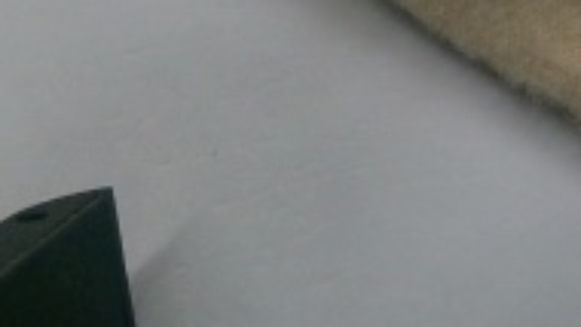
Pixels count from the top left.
(1) Compute the depth of the point at (218, 117) in camera coordinates. Answer in millimetres.
Solution: 118 mm.
(2) What's the depth to the point at (558, 102) in millimetres?
Solution: 108 mm.
(3) Check whether the distance from the camera to the point at (166, 200) is below 270 mm. Answer yes or no.
Solution: Yes.
